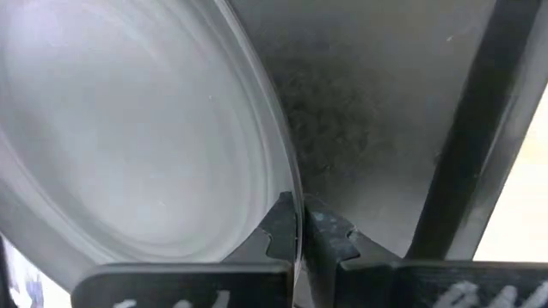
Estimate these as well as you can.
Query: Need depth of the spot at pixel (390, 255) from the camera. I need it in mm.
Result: 60 millimetres
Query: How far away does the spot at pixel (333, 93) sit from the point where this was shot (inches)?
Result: 6.4 inches
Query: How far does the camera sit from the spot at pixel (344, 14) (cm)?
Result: 15.0 centimetres
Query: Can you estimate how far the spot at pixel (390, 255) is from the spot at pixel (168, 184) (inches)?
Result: 5.3 inches
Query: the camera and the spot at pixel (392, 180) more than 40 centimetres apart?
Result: no
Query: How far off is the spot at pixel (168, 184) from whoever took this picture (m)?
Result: 0.163 metres
